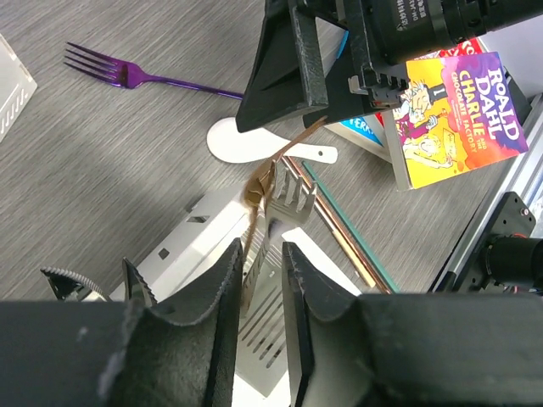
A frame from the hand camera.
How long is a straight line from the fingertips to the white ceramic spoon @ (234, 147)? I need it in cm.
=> 17.4
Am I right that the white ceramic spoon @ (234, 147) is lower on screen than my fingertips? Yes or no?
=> no
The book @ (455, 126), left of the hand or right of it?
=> right
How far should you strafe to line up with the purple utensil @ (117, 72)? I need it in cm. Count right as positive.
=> -12.6
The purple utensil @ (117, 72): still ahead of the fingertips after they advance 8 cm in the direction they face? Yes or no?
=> yes
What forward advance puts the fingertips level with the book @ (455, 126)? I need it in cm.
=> 21.4
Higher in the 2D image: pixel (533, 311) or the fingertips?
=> the fingertips
